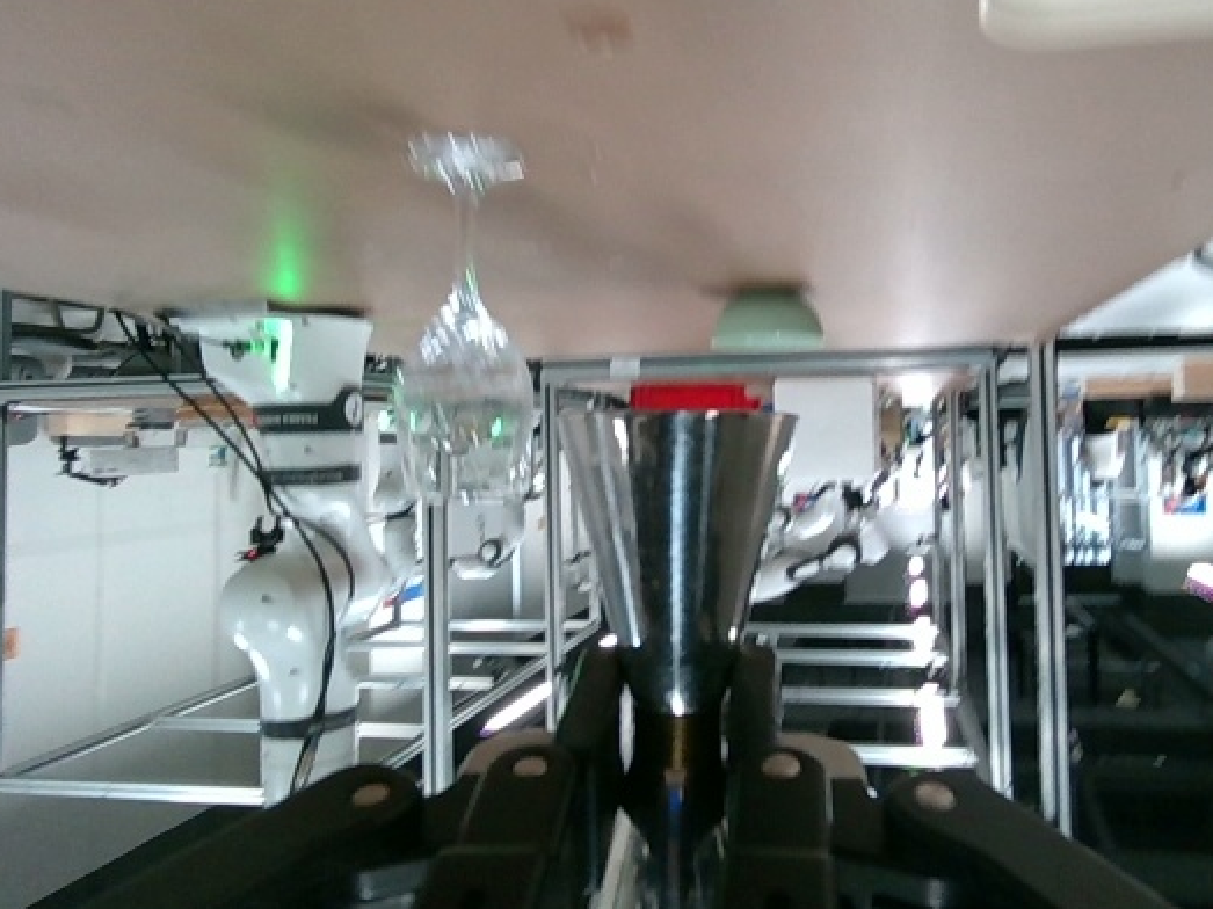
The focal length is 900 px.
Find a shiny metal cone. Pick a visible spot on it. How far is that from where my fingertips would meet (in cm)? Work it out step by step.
Where the fingertips would meet: at (676, 732), depth ≈ 16.4 cm
Shiny metal cone: at (676, 488), depth ≈ 13.1 cm
Forward = object depth - fingertip depth = 13.1 - 16.4 = -3.3 cm
Right of the fingertips ≈ 0.2 cm
Down from the fingertips ≈ -4.8 cm
Total distance = sqrt(forward^2 + right^2 + down^2) = sqrt((-3.3)^2 + 0.2^2 + (-4.8)^2) = 5.8 cm
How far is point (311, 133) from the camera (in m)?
0.47
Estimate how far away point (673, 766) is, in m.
0.14
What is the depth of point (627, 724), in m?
0.14
